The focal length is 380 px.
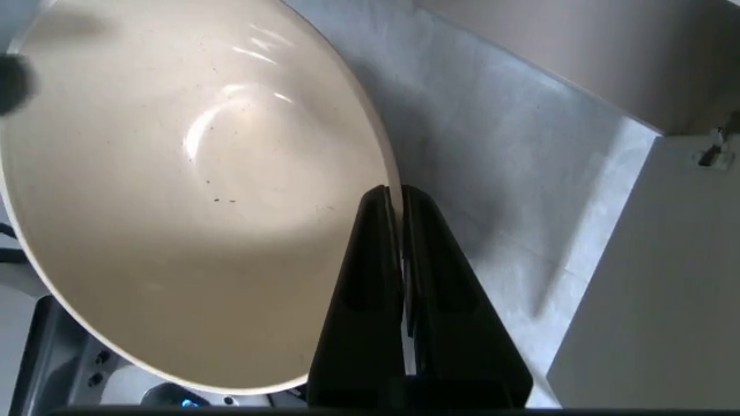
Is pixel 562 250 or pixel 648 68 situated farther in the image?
pixel 562 250

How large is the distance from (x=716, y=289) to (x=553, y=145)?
0.316m

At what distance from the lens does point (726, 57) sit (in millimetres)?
436

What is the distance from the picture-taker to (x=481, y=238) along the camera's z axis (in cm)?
66.6

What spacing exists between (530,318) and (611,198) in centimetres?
25.9

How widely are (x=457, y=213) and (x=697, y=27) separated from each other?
392 mm

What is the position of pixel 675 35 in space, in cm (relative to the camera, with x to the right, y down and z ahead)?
(36.6, -20.9, 43.7)

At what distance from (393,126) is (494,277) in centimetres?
33.2

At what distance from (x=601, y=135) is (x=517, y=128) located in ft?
0.411

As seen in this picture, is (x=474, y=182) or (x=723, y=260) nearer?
(x=723, y=260)

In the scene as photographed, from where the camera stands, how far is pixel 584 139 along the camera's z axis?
585mm

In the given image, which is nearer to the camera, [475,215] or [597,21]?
[597,21]

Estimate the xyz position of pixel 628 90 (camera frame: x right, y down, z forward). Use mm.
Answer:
(328, -152, 464)

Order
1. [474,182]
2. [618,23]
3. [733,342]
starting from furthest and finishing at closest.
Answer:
[474,182], [618,23], [733,342]

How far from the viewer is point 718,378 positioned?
313 mm

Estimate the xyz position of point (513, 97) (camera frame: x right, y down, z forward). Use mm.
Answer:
(234, -182, 597)

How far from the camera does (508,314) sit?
0.711 meters

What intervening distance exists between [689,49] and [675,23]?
34 millimetres

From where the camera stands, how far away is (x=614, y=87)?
1.530 ft

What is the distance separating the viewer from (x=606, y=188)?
2.007 ft

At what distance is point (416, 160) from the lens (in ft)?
2.181

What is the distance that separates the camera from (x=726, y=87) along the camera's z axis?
446 millimetres

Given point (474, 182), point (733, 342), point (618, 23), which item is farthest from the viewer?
point (474, 182)
